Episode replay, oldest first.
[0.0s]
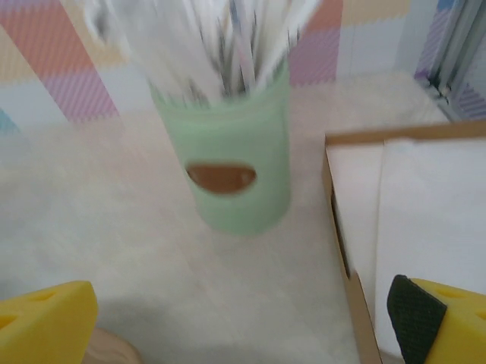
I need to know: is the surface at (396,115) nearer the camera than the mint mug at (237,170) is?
no
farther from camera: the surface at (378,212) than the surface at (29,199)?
no
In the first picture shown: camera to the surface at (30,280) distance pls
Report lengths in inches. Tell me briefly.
The scene depth at the surface at (30,280) is 12.0 inches.
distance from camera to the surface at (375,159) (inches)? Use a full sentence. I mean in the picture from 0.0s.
The distance between the lens and the surface at (375,159) is 11.5 inches.
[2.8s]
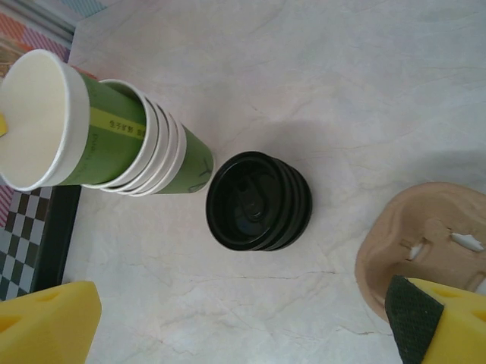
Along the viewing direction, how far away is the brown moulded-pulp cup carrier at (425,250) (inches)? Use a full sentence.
The camera is separated from the brown moulded-pulp cup carrier at (425,250) by 9.2 inches.
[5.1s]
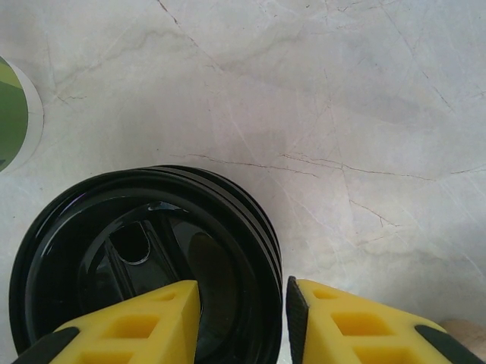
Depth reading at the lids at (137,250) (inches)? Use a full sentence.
The camera sees the lids at (137,250) at a depth of 4.4 inches.
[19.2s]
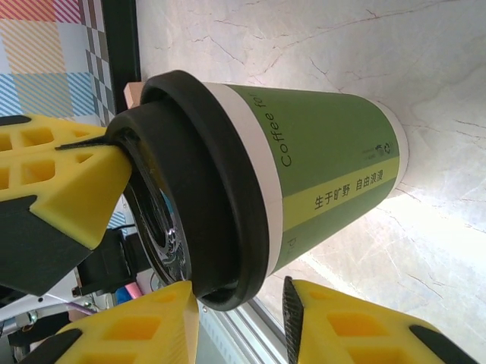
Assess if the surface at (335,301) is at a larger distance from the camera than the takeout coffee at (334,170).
no
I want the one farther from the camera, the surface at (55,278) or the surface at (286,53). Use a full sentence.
Of the surface at (55,278) and the surface at (286,53), the more remote from the camera is the surface at (286,53).
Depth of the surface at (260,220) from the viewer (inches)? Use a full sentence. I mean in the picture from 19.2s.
Along the camera's viewing axis, the surface at (260,220) is 3.3 inches out.
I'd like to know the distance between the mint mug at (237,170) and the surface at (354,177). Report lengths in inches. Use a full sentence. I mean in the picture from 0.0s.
Measured point to point, the mint mug at (237,170) and the surface at (354,177) are 4.8 inches apart.
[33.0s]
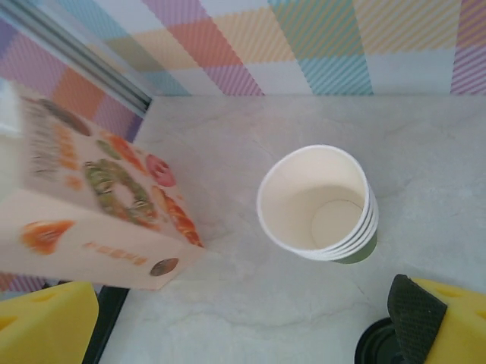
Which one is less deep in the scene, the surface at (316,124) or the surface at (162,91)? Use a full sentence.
In this photo, of the surface at (316,124) and the surface at (162,91), the one closer to the camera is the surface at (316,124).
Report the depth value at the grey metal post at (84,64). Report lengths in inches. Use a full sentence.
From the lens, the grey metal post at (84,64) is about 23.1 inches away.
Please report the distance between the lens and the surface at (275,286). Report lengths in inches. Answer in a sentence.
The distance from the camera to the surface at (275,286) comes out to 15.0 inches.
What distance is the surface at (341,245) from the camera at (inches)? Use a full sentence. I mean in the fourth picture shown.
Measured from the camera, the surface at (341,245) is 7.8 inches away.
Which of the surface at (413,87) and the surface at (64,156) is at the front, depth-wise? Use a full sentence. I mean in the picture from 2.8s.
Between the surface at (413,87) and the surface at (64,156), the one that comes first in depth is the surface at (64,156).
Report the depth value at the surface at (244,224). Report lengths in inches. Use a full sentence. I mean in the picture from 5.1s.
The distance between the lens and the surface at (244,224) is 3.9 inches.
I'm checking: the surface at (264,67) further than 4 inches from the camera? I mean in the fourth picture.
yes
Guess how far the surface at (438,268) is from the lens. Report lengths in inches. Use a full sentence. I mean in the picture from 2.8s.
The distance from the camera to the surface at (438,268) is 8.9 inches.
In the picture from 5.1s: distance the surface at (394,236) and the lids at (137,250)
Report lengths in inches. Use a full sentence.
The segment joining the surface at (394,236) and the lids at (137,250) has a length of 4.8 inches.
